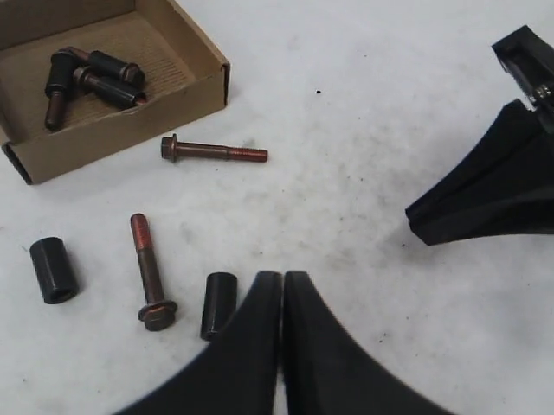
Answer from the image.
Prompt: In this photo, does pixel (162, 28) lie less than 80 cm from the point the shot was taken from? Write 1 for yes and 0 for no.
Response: 1

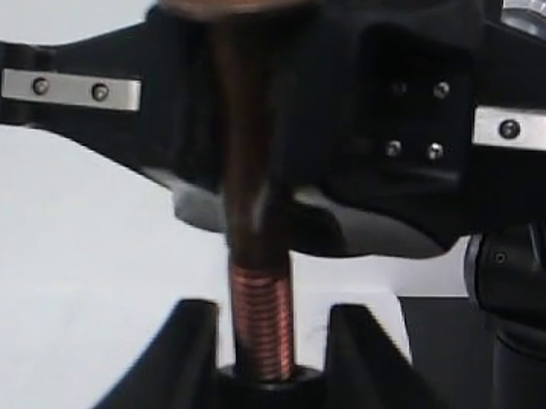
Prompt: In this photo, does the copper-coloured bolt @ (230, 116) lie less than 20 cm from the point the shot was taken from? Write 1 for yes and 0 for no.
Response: 1

